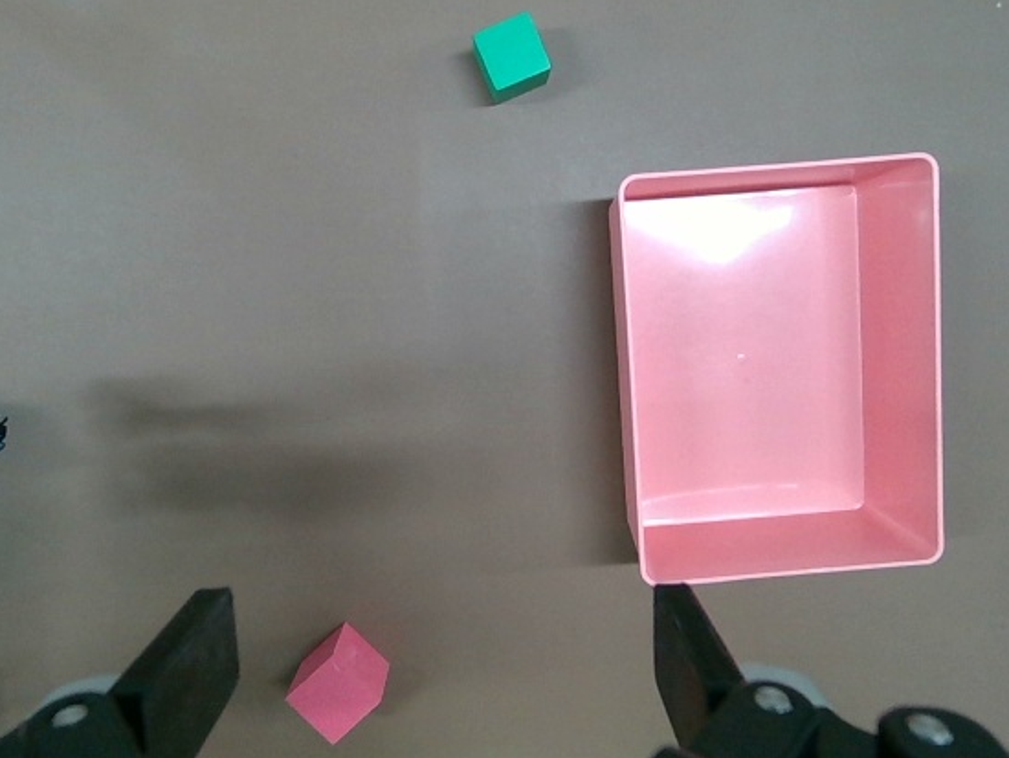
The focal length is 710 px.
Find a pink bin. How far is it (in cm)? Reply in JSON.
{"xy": [778, 287], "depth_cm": 63.0}
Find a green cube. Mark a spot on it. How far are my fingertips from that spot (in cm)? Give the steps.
Where the fingertips would meet: at (445, 595), depth ~ 16.4 cm
Green cube: at (510, 50), depth ~ 57.3 cm
Ahead = object depth - fingertip depth = 57.3 - 16.4 = 40.9 cm
Right of the fingertips ~ 2.6 cm
Down from the fingertips ~ -29.2 cm
Straight-line distance = sqrt(ahead**2 + right**2 + down**2) = sqrt(40.9**2 + 2.6**2 + (-29.2)**2) = 50.3 cm
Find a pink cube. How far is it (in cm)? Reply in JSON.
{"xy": [338, 683], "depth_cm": 60.4}
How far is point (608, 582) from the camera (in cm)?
66.1
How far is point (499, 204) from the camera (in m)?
0.626
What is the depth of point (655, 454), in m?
0.647
